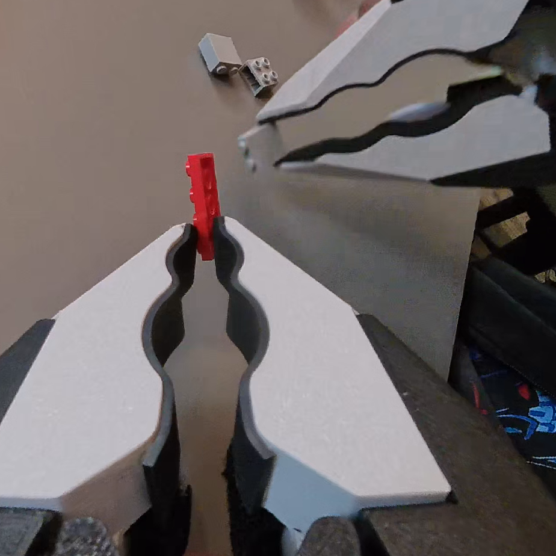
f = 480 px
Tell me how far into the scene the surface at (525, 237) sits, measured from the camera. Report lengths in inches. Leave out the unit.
24.5
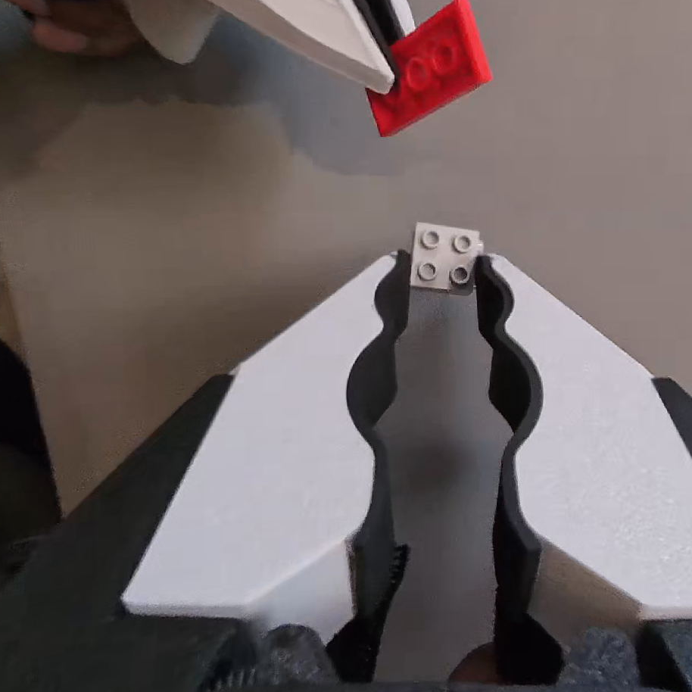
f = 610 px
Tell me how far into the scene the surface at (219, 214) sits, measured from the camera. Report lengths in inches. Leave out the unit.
8.2
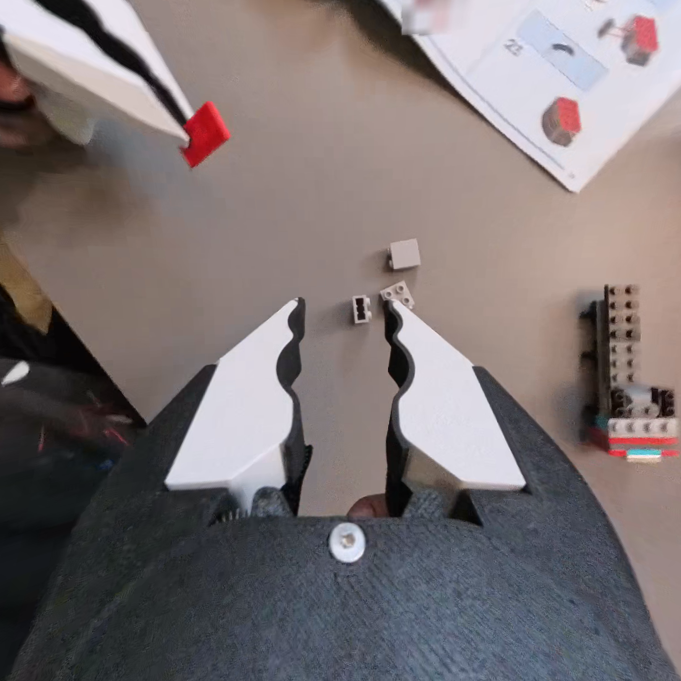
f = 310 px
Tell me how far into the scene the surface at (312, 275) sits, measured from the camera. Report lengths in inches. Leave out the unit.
7.9
